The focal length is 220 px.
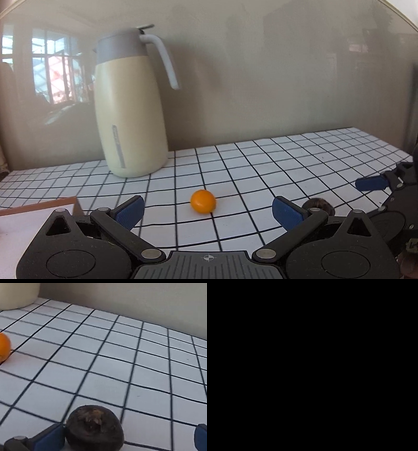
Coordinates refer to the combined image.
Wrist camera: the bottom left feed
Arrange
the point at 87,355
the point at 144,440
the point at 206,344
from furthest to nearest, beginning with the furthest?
the point at 206,344, the point at 87,355, the point at 144,440

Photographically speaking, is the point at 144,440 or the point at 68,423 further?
the point at 144,440

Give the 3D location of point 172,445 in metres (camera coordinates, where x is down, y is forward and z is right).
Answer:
(0.068, 0.175, 0.058)

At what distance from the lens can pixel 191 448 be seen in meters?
0.174

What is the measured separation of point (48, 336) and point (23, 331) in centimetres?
4.1

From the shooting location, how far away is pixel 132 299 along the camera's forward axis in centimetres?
42.2

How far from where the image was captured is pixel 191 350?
0.343 metres

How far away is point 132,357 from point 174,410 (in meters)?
0.098

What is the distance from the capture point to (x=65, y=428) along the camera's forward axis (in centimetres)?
13.5

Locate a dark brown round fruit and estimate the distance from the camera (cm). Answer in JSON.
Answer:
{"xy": [94, 430], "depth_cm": 13.0}

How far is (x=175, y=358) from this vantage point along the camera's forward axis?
309mm

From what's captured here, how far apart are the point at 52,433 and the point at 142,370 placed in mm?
171

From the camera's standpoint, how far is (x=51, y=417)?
182 millimetres

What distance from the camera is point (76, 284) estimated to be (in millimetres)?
432

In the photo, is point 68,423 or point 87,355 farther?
point 87,355

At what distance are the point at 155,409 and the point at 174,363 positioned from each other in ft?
0.357

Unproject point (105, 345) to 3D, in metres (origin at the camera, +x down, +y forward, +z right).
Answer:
(-0.029, 0.301, 0.003)

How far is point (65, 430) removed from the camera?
0.136 metres
